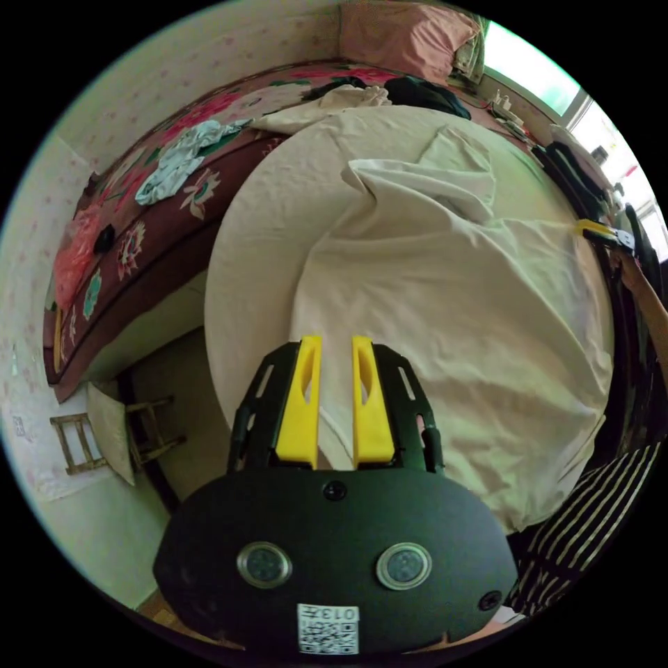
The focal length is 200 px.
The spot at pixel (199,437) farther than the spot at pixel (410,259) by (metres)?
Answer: 0.653 meters
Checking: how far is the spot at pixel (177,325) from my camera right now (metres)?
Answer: 0.606 meters
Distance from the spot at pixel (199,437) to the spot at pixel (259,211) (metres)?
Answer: 1.153 meters
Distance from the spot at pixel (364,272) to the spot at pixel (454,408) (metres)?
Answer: 0.162 meters
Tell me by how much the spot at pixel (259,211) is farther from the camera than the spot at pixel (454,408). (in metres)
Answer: 0.035 meters
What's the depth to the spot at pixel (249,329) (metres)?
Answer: 0.187 meters
